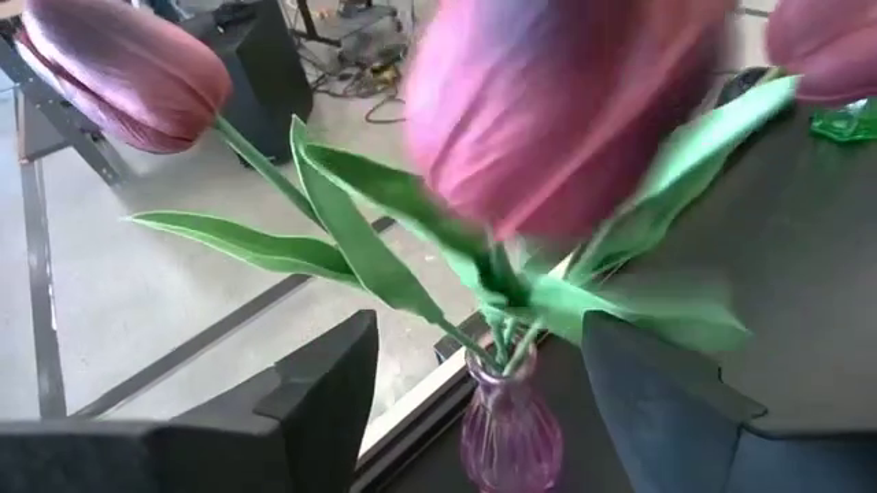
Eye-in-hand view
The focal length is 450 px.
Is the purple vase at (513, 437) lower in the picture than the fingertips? yes
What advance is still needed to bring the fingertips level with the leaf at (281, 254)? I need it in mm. 56 millimeters
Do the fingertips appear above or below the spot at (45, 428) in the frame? above
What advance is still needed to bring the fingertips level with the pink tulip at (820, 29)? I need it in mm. 40 millimeters
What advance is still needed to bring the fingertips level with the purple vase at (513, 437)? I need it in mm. 106 millimeters
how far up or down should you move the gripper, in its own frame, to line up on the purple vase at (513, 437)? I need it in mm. down by 132 millimeters
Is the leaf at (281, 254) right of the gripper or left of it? left
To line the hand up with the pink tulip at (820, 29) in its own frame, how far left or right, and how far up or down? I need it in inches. right by 3.7 inches, then up by 2.8 inches
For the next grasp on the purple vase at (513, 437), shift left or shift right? right
